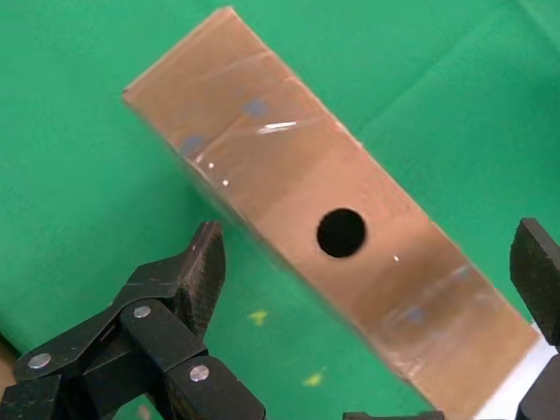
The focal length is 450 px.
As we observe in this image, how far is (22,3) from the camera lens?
35.0 centimetres

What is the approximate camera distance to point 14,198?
347 mm

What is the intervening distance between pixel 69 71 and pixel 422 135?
0.983ft

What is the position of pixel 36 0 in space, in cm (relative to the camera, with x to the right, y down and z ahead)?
(-17.6, -15.3, 35.1)

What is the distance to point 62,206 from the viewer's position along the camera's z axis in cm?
35.2

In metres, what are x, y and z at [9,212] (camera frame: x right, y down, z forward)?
(-0.191, 0.001, 0.346)

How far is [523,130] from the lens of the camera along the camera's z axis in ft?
1.441

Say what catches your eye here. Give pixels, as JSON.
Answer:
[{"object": "box", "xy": [313, 206]}]

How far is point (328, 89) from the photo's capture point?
397 mm

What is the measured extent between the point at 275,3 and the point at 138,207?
0.205 metres

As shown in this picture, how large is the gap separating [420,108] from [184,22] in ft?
0.726

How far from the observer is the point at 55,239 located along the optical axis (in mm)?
351

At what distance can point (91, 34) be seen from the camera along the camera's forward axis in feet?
1.170

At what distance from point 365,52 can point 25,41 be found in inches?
10.55

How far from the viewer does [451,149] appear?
42.3 centimetres
